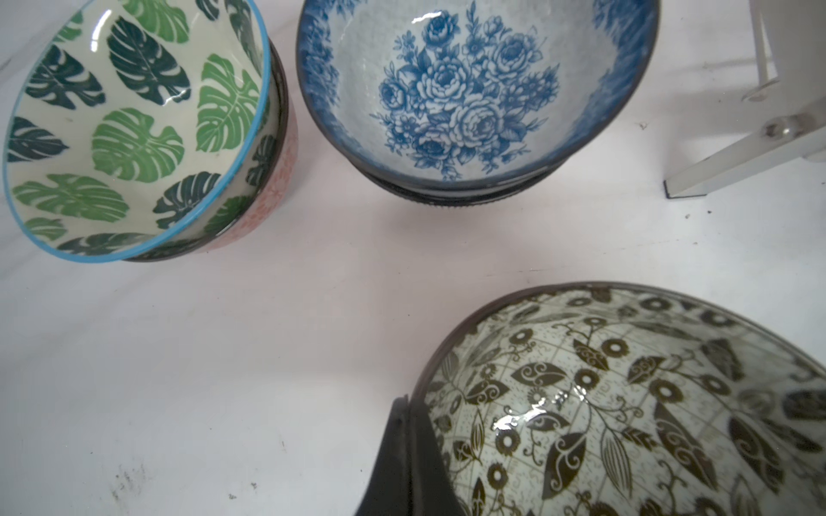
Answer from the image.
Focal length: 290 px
1. How far away from the viewer does the leaf-patterned bowl seen at (x=609, y=398) sit?
11.6 centimeters
2. How does the arm need to move the fingertips, in the gripper frame, to reach the blue floral bowl seen at (x=457, y=95)?
Right by 2.3 centimeters; up by 8.8 centimeters; forward by 9.6 centimeters
3. In order to align with the leaf-patterned bowl seen at (x=609, y=398), should the arm translate left or right?
Right
